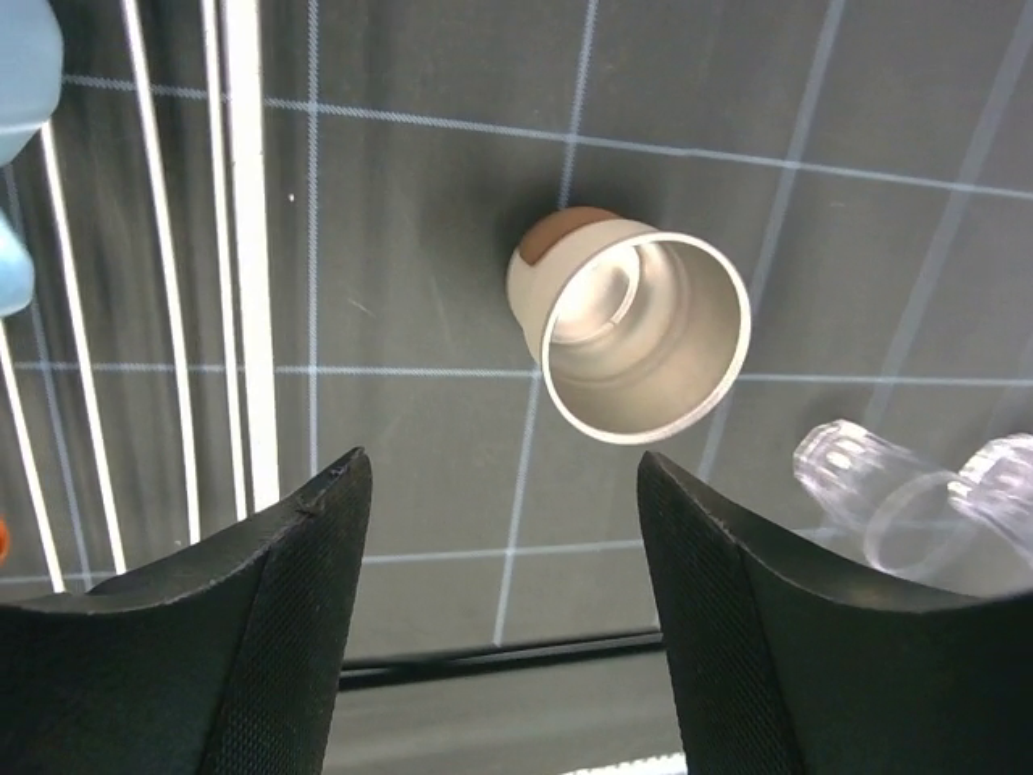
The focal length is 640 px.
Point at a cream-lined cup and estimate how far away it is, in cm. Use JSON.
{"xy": [633, 310], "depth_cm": 29.1}
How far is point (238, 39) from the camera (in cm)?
22.4
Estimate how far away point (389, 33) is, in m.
0.23
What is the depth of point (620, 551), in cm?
37.5
